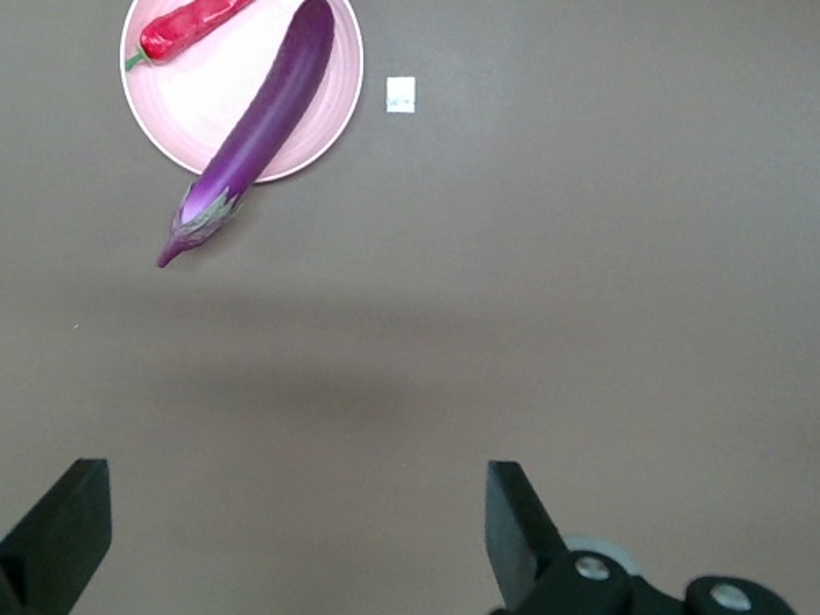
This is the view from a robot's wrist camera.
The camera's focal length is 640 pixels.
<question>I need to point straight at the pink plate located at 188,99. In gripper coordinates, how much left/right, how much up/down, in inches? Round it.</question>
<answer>Left by 5 in, up by 6 in.</answer>
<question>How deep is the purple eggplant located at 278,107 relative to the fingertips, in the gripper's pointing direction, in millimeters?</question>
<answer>345 mm.</answer>
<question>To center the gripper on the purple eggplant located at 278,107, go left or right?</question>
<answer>Left.</answer>
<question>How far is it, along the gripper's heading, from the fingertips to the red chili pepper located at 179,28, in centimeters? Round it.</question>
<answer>37 cm.</answer>
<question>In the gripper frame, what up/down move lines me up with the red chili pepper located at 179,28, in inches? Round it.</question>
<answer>Up by 8 in.</answer>
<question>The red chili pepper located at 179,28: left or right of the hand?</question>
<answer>Left.</answer>
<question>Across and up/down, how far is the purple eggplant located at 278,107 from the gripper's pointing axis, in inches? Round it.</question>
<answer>Left by 2 in, up by 5 in.</answer>
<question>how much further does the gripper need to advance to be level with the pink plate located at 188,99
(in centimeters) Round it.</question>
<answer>39 cm.</answer>
